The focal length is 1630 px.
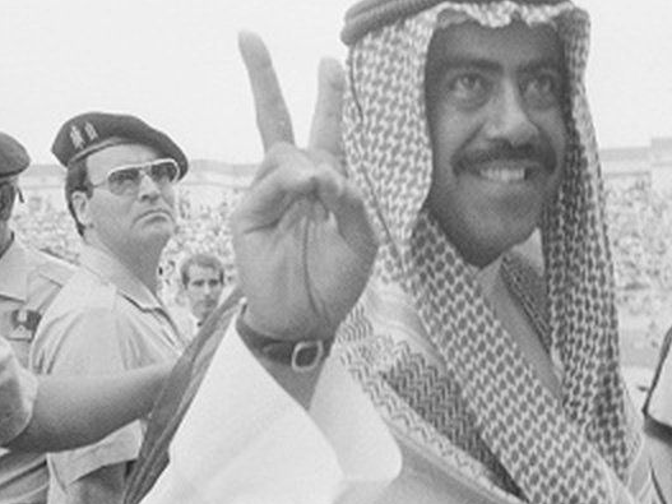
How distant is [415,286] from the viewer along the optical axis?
4.75ft

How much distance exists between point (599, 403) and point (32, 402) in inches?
45.6

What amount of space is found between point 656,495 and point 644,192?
1496 millimetres

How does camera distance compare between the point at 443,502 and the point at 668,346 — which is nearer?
the point at 443,502

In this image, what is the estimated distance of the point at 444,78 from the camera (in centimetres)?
150

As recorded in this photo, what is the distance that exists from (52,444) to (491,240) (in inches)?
46.3

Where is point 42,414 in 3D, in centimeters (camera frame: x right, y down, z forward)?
(-44, 24, 246)

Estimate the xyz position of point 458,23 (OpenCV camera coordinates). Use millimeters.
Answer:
(112, -209, 1488)

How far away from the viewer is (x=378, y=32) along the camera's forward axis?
1.50 m

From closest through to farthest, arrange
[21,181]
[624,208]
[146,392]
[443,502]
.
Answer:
[443,502] < [146,392] < [624,208] < [21,181]

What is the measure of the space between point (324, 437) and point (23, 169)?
8.45 feet

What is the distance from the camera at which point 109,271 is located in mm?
3322

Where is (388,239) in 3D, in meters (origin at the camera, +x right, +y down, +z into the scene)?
(0.05, -0.01, 1.45)

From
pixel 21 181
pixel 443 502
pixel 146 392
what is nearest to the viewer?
pixel 443 502

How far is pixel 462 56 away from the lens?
1495 mm

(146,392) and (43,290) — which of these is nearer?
(146,392)

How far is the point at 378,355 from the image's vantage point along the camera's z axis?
4.72 ft

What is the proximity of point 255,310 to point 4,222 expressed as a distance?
276 centimetres

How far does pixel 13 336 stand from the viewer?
3.84 metres

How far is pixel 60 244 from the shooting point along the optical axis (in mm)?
4035

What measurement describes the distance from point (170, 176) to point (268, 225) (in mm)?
2332

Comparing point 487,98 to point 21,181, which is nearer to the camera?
point 487,98

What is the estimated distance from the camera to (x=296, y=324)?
123 cm
